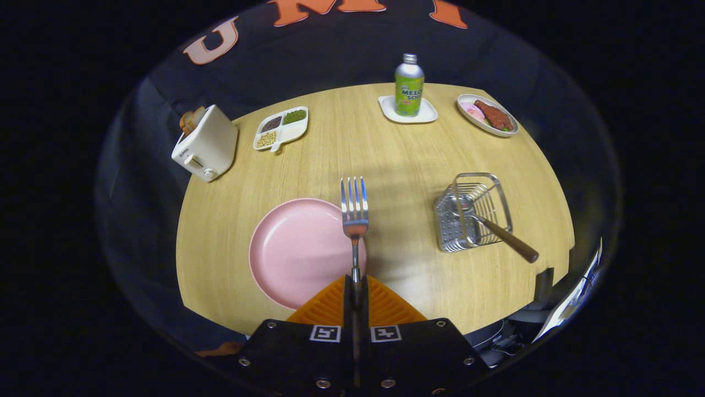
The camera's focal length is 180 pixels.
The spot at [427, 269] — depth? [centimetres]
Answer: about 24.7 cm
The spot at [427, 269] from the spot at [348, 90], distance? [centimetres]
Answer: about 64.4 cm
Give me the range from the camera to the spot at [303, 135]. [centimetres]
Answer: about 41.6 cm
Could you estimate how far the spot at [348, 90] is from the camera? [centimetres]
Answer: about 50.7 cm
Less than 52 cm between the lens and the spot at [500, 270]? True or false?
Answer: true
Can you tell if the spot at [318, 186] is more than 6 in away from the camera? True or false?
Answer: true
